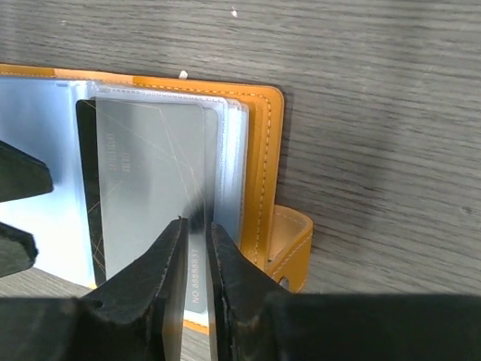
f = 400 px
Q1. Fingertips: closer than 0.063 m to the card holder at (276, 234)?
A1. Yep

